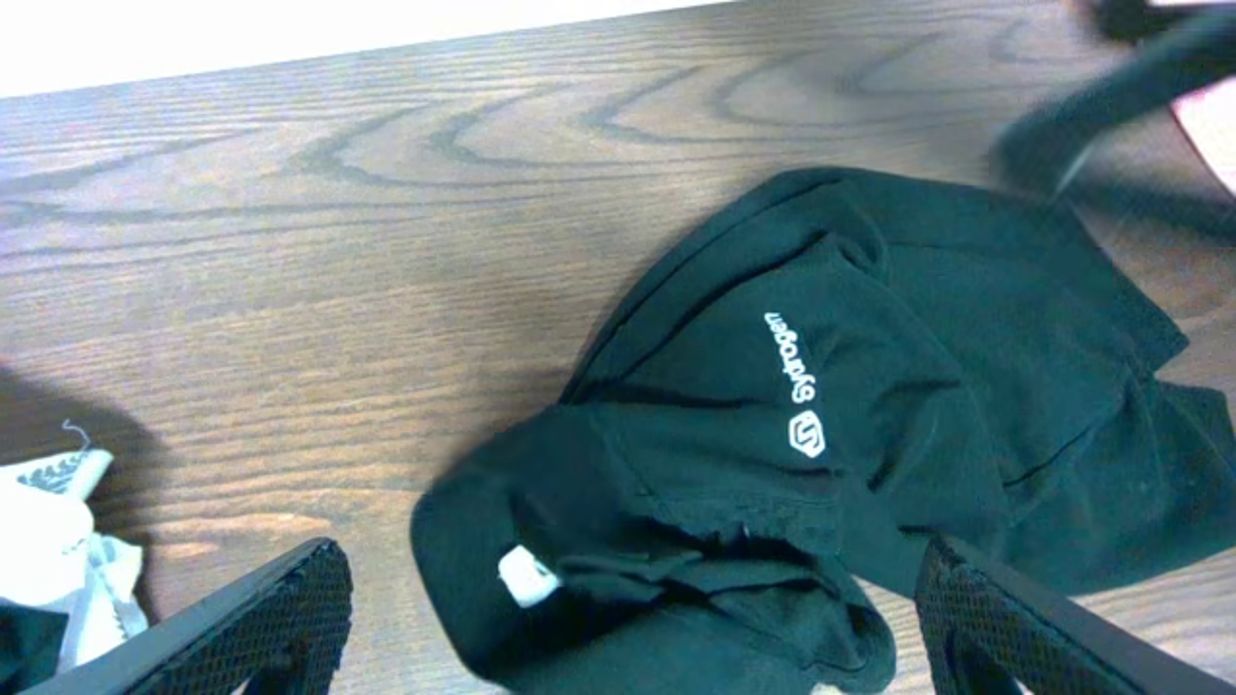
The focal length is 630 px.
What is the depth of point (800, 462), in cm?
32.1
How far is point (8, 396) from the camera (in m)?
0.368
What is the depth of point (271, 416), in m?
0.370
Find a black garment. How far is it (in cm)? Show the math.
Pixel: (864, 383)
Endpoints: (714, 219), (891, 659)
Size in pixels = sqrt((891 - 714)^2 + (659 - 219)^2) = 474 px
Real size: about 27.2 cm
Distance from the camera = focal length * real size / size in pixels = 630 * 27.2 / 474 = 36.2 cm
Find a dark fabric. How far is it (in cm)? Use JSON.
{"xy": [31, 628], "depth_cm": 26.2}
